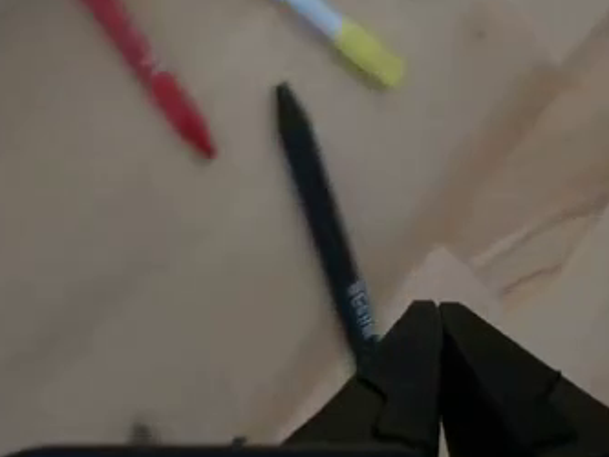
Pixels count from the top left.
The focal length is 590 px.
Which one is deeper in the image, the spot at x=483, y=335 or the spot at x=32, y=106?
A: the spot at x=483, y=335
B: the spot at x=32, y=106
B: the spot at x=32, y=106
depth of the black pen located at x=326, y=238
A: 40.6 cm
B: 27.3 cm
C: 18.3 cm
C: 18.3 cm
distance the black pen located at x=326, y=238 and the spot at x=542, y=180
A: 18.7 cm
B: 8.7 cm
C: 4.0 cm
B: 8.7 cm
